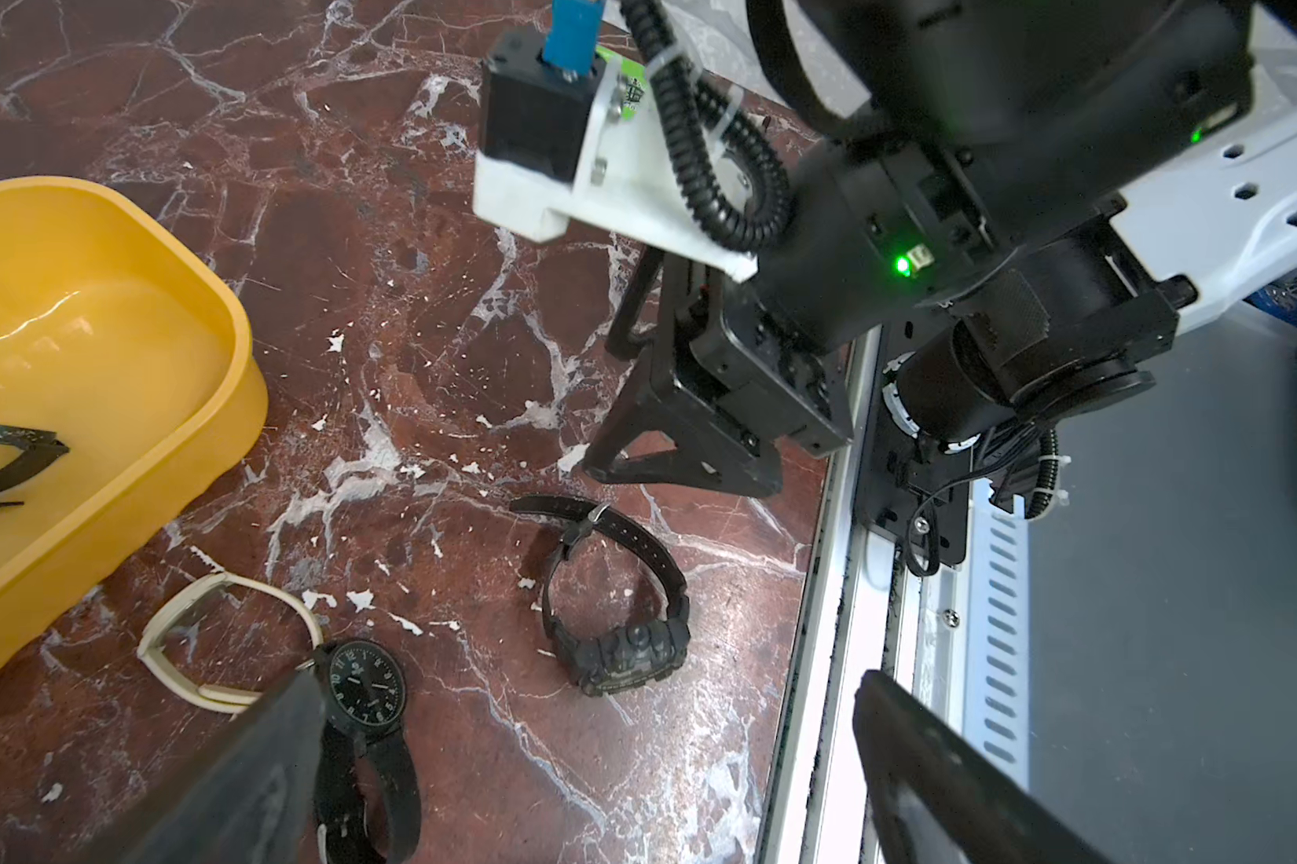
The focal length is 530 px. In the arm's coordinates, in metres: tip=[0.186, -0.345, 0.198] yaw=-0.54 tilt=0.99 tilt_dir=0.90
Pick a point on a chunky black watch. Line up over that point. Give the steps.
Chunky black watch: at (635, 656)
Spot straight below the gripper: (521, 710)
Error right in the picture ≈ 0.045 m
Error up in the picture ≈ 0.019 m
Picture right, in the arm's axes = (cos(yaw), sin(yaw)) = (cos(-0.54), sin(-0.54)) = (0.858, -0.514)
Picture up, in the arm's axes = (-sin(yaw), cos(yaw)) = (0.514, 0.858)
Move = error right × picture right + error up × picture up = 0.045 × (0.858, -0.514) + 0.019 × (0.514, 0.858) = (0.048, -0.007) m
New position = tip + move = (0.186, -0.345) + (0.048, -0.007) = (0.234, -0.352) m
Distance to move = √(0.048² + (-0.007)²) = 0.049 m
Lined up to begin with (within 0.02 m)? 0.049 ≥ 0.02, so no
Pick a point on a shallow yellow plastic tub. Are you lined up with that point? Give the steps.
Shallow yellow plastic tub: at (27, 309)
Spot straight below the gripper: (521, 710)
Error right in the picture ≈ -0.273 m
Error up in the picture ≈ 0.176 m
Picture right, in the arm's axes = (cos(yaw), sin(yaw)) = (cos(-0.54), sin(-0.54)) = (0.858, -0.514)
Picture up, in the arm's axes = (-sin(yaw), cos(yaw)) = (0.514, 0.858)
Move = error right × picture right + error up × picture up = -0.273 × (0.858, -0.514) + 0.176 × (0.514, 0.858) = (-0.144, 0.291) m
New position = tip + move = (0.186, -0.345) + (-0.144, 0.291) = (0.042, -0.054) m
Distance to move = √((-0.144)² + 0.291²) = 0.325 m
Lined up (within 0.02 m)? 0.325 ≥ 0.02, so no
